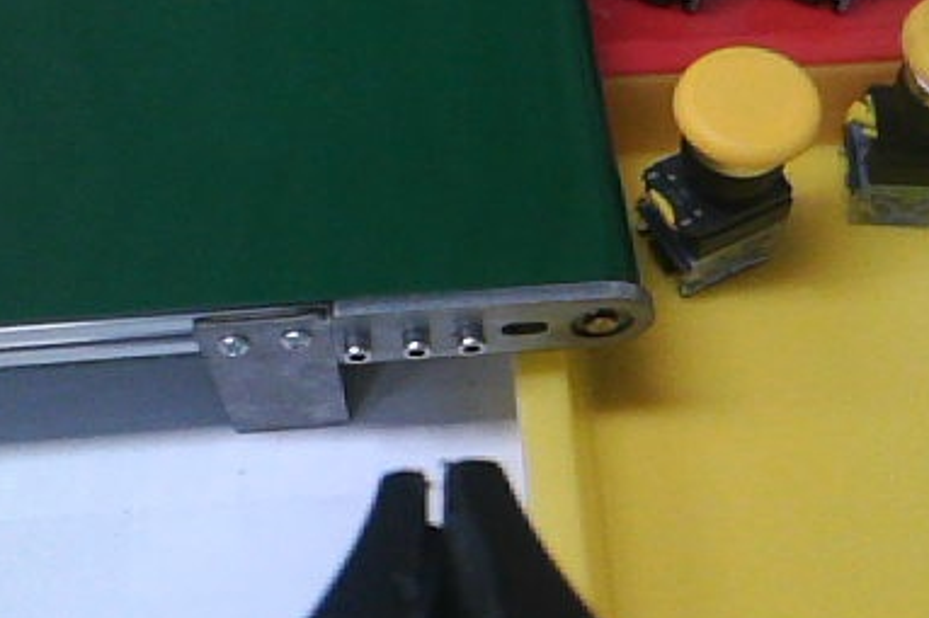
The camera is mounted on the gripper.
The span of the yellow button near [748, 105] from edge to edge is 0.04 meters.
